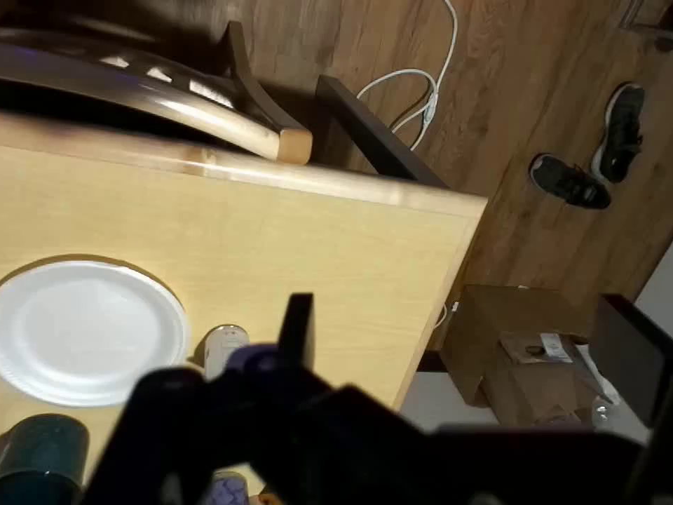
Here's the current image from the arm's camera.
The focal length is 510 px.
**Question:** How far away does point (508, 181) sit from the point where this was shot, in feet?
**Answer:** 5.4 feet

**Question:** Under 3.5 feet from the camera, point (183, 177)? Write 1 for yes and 0 for no.
**Answer:** 1

**Question:** how far away is point (603, 327) from the camera in this shot
Report lengths in feet.
**Answer:** 0.5 feet

